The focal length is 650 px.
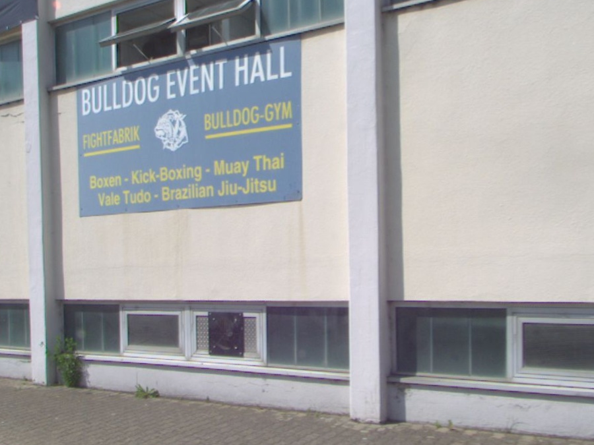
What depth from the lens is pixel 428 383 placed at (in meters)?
5.37

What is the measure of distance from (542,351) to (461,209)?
4.13ft

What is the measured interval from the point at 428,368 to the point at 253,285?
6.23 ft

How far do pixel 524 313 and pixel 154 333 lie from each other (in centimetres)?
389

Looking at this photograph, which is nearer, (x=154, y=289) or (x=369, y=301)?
(x=369, y=301)

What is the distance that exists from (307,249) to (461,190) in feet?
4.95

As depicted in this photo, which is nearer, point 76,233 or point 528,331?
point 528,331

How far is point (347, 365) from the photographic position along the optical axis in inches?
230

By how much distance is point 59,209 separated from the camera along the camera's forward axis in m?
7.82

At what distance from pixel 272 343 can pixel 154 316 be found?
1.57 m

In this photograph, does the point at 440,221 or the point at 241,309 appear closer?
the point at 440,221

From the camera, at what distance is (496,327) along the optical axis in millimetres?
5219

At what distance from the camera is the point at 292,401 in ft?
19.8

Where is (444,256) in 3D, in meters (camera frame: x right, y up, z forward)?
(1.23, -0.27, 5.44)

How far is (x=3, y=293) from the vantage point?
326 inches

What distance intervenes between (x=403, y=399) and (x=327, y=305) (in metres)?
1.09

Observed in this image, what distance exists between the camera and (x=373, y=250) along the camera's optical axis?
5.61 meters

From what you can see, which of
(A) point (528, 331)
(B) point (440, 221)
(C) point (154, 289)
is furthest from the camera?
(C) point (154, 289)

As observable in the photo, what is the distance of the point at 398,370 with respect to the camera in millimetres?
5600

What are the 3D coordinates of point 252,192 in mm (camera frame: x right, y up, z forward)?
(-437, 274, 6374)

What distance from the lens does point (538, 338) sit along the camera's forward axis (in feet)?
17.1

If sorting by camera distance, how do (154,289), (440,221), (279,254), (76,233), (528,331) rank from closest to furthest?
(528,331)
(440,221)
(279,254)
(154,289)
(76,233)

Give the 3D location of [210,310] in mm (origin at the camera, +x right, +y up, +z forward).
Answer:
(-903, -874, 6657)
